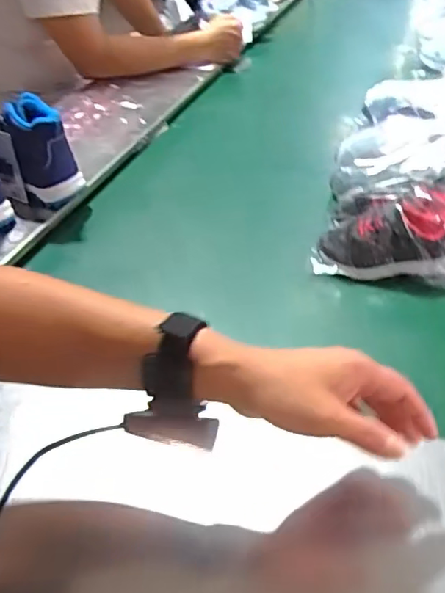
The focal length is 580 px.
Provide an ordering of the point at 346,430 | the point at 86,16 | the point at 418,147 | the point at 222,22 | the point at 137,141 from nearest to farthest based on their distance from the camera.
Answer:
the point at 346,430, the point at 418,147, the point at 137,141, the point at 86,16, the point at 222,22

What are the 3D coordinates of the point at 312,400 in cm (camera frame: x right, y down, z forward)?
(5.9, 6.9, 37.5)

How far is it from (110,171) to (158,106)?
25.0 centimetres

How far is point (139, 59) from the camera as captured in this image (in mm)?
1329

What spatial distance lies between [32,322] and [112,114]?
33.30 inches

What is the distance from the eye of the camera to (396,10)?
5.943ft

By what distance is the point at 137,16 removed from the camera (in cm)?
161.9

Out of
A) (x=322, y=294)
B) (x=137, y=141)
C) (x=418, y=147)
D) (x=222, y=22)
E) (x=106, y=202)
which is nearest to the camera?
(x=322, y=294)

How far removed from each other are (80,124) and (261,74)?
0.597 metres

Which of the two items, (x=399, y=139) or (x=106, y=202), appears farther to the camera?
(x=106, y=202)

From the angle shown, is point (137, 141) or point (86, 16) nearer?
point (137, 141)

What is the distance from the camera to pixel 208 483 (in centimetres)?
50.0

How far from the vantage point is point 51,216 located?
894 millimetres

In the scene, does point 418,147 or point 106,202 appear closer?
point 418,147

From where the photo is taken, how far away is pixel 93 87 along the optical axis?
4.194ft

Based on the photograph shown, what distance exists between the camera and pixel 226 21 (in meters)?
1.380

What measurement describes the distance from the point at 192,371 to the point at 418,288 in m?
0.415

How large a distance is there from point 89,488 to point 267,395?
8.27 inches

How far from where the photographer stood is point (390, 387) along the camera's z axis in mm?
413

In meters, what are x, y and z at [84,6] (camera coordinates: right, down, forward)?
(-0.285, -0.604, 1.245)

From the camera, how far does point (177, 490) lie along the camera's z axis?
19.57 inches

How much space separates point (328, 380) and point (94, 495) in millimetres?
241

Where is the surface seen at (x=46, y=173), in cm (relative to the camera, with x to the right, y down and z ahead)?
(-25.4, -17.8, 86.6)
